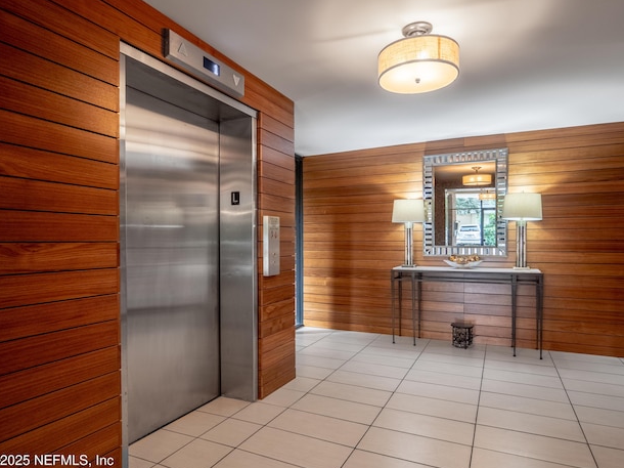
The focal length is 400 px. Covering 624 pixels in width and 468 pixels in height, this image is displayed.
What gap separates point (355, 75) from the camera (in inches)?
118

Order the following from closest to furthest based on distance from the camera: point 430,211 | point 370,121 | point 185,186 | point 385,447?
point 385,447 < point 185,186 < point 370,121 < point 430,211

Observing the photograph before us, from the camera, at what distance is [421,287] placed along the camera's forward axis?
504 cm

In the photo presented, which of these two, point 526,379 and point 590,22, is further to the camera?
point 526,379

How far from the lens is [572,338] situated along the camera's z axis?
170 inches

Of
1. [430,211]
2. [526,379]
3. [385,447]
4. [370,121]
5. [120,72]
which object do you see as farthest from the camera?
[430,211]

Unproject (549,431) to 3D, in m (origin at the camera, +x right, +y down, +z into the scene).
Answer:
(1.55, 1.28, 2.58)

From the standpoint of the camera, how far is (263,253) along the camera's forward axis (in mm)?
3105

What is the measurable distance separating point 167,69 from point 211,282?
1.57m

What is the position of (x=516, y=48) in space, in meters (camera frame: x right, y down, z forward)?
(1.32, -1.20, 2.59)

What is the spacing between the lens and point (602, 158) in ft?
13.9

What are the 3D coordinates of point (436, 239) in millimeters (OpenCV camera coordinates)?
(1545, 64, 4956)

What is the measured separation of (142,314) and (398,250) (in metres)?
3.42

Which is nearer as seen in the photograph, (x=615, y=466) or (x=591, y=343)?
(x=615, y=466)

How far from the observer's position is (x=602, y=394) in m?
3.19

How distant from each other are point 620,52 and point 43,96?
3338mm

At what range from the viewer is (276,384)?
332cm

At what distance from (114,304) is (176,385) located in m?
1.16

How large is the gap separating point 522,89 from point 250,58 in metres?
2.21

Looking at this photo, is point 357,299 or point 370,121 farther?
point 357,299

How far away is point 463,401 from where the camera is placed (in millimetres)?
3058

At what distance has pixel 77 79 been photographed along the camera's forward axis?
1.75m

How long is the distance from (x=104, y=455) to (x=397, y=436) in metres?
1.67
